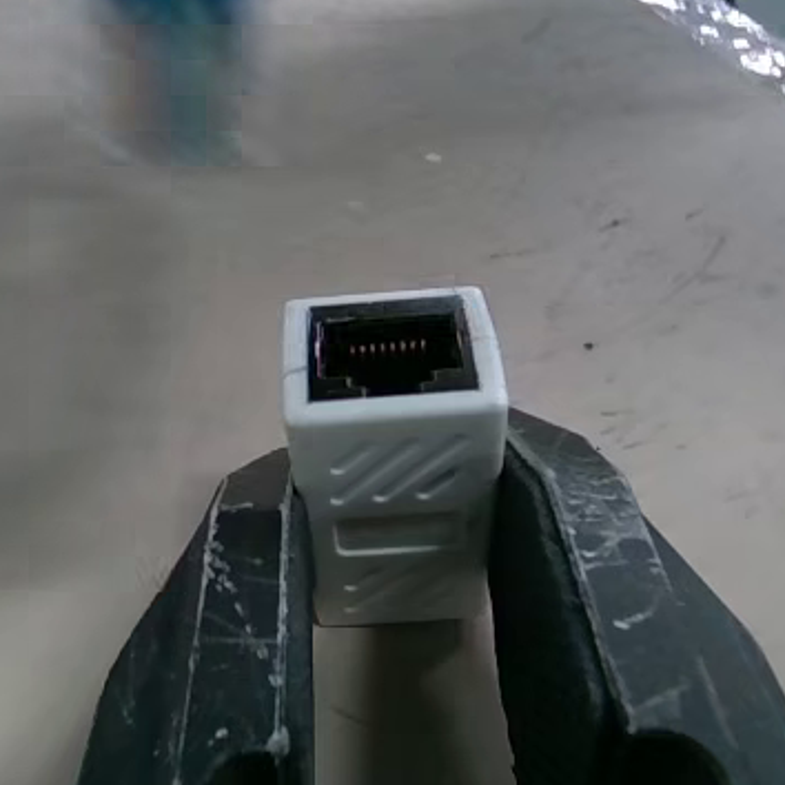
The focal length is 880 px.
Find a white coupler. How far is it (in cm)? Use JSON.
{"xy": [395, 449], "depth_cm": 8.0}
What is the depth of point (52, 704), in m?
0.091
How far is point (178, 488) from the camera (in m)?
0.110
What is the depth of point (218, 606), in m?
0.068
